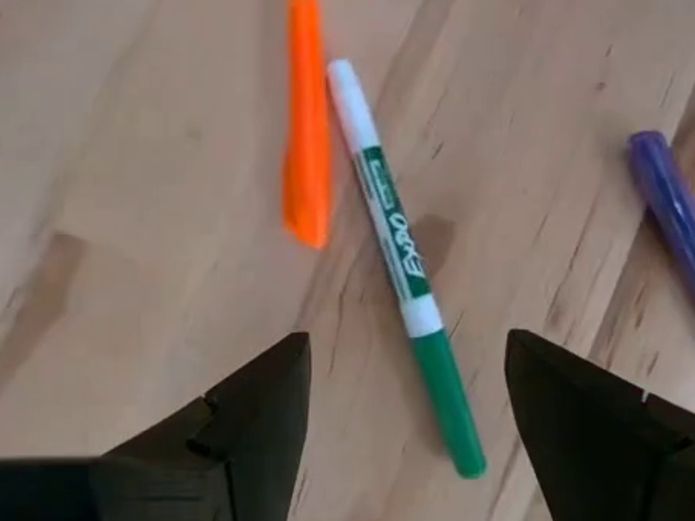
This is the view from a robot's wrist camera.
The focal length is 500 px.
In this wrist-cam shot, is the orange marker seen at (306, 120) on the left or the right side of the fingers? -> left
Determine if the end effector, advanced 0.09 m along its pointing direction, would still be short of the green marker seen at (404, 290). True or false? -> false
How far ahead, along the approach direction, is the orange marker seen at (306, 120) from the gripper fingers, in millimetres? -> 65 mm
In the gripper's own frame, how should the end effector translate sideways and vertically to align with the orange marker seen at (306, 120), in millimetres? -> left: 29 mm; up: 44 mm
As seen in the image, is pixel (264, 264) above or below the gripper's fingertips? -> above
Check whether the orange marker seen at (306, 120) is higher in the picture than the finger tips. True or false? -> true
